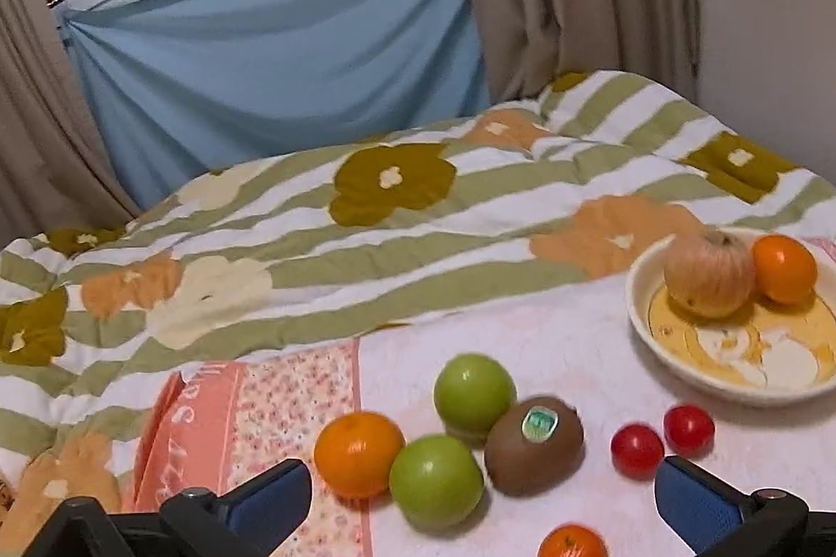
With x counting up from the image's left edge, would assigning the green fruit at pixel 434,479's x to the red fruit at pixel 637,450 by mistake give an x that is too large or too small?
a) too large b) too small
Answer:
b
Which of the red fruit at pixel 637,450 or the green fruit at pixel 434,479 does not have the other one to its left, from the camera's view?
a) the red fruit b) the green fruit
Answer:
b
